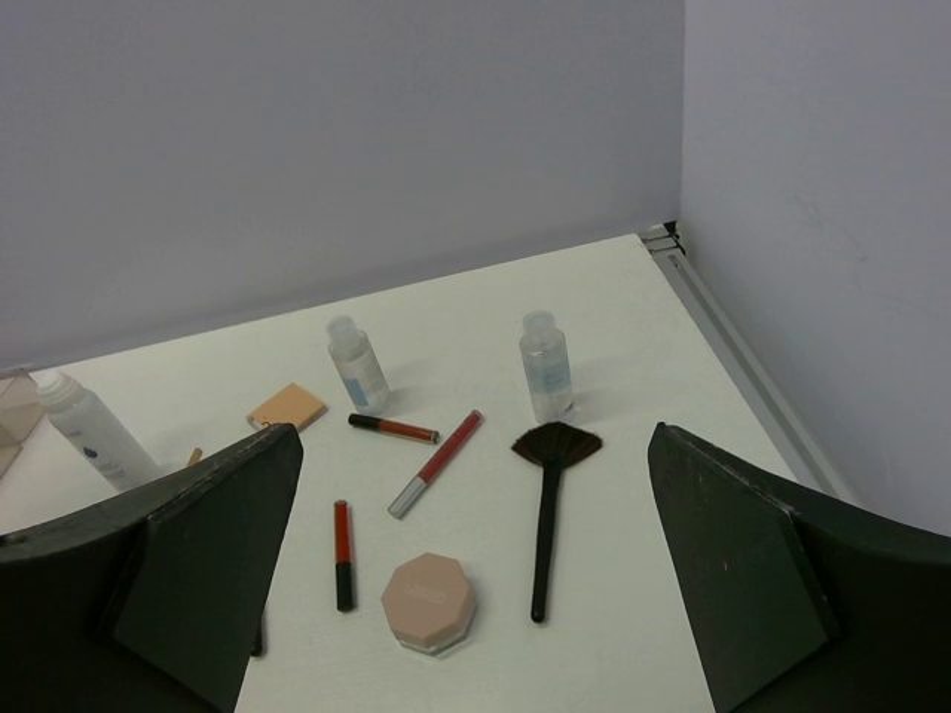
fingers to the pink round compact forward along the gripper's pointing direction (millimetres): 61
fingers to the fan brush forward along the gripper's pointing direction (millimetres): 202
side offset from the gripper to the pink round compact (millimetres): left by 32
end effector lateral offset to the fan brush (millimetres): right by 76
